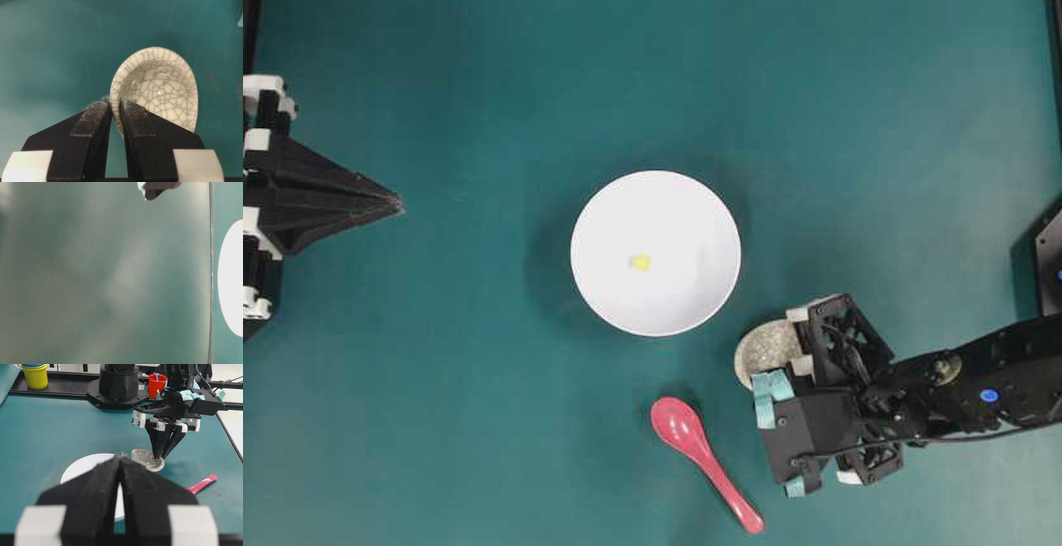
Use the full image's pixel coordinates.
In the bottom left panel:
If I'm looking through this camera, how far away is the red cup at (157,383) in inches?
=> 26.7
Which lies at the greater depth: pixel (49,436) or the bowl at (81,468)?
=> pixel (49,436)
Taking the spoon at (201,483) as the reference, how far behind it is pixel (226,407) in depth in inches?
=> 9.8
